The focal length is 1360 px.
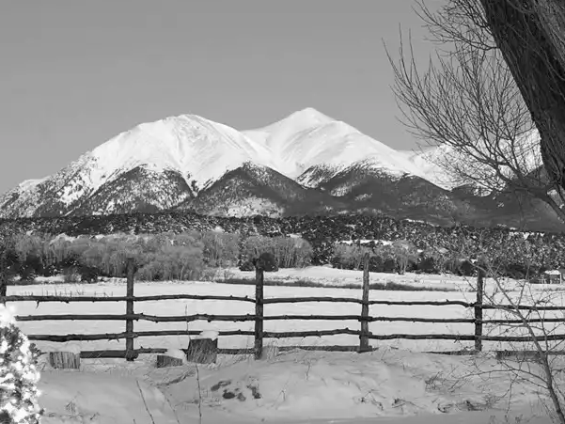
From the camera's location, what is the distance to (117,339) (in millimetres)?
27428

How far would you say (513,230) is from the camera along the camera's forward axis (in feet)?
184

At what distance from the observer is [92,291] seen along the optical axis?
3193cm

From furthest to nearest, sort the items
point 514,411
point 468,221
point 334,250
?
point 468,221, point 334,250, point 514,411

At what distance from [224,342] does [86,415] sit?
1473 centimetres

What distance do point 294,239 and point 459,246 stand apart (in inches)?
264

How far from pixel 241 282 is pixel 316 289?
28.3 ft

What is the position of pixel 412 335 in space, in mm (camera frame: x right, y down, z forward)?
(2300, 2198, 24170)

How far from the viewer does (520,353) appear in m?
19.4

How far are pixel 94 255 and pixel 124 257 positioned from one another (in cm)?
127

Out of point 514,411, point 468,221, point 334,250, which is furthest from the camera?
point 468,221

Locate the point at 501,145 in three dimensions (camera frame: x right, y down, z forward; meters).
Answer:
(2.67, -0.82, 16.50)

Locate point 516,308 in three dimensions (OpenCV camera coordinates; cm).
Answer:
(207, 86, 1191)

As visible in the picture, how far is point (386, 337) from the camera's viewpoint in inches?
957

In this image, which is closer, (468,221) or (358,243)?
(358,243)

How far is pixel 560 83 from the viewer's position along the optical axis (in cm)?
1261

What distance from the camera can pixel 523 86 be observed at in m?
12.7

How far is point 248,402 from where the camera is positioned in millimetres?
18340

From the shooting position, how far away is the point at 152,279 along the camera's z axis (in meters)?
36.9

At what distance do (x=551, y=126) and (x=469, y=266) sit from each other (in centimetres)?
2962

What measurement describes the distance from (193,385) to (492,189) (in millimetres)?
4893

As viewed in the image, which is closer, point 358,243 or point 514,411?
point 514,411
